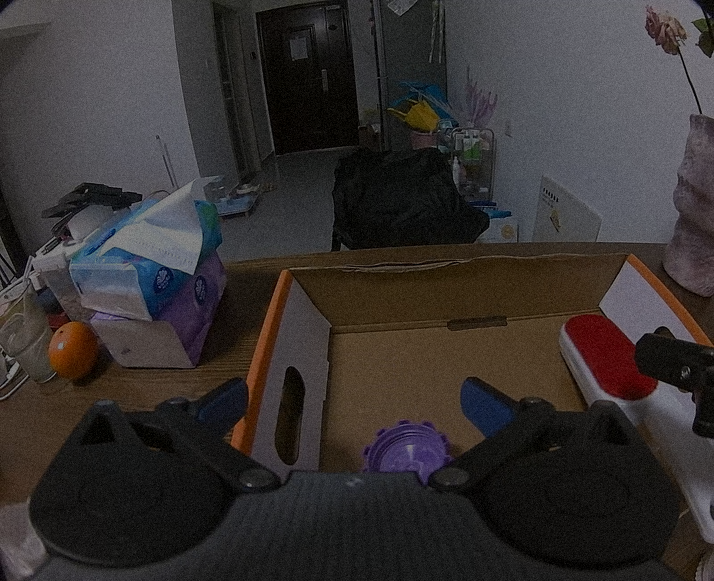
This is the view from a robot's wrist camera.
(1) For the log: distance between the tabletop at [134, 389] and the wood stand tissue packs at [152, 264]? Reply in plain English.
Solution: My estimate is 5.0 inches.
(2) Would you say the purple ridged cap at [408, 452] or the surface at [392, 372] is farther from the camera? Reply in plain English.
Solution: The surface at [392, 372] is farther.
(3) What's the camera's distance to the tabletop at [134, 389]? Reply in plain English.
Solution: That's 10.1 inches.
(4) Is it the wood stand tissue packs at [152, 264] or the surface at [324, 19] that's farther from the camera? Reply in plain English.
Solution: The surface at [324, 19] is the more distant one.
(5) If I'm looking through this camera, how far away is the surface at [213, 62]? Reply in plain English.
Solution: It's roughly 88.6 inches from the lens.
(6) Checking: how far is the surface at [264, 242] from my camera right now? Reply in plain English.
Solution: I'd say 83.2 inches.
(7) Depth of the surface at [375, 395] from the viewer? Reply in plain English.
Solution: 9.5 inches or so.
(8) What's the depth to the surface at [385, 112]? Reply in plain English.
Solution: The depth is 94.9 inches.
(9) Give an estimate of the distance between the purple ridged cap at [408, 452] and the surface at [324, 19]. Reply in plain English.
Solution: About 182.1 inches.
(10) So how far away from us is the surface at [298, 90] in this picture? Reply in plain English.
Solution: 144.9 inches or so.
